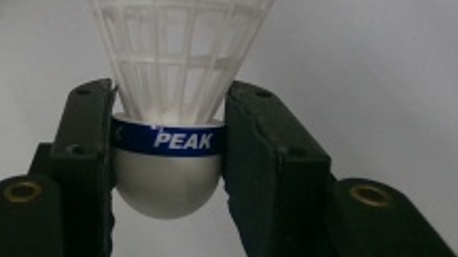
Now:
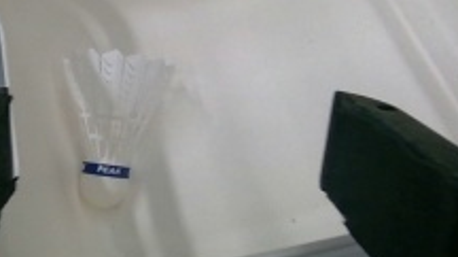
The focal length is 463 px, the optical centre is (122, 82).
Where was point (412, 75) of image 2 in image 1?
out of view
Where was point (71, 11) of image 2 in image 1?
out of view
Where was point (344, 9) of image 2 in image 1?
out of view
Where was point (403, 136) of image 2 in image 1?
on the gripper
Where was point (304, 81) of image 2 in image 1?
out of view
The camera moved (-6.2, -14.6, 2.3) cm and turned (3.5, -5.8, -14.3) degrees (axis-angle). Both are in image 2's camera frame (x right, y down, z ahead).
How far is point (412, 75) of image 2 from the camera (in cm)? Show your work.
Same point in image 1: out of view, so can't triangulate
Depth: about 26.3 cm
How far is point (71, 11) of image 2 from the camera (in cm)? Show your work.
Same point in image 1: out of view, so can't triangulate
Depth: about 28.1 cm
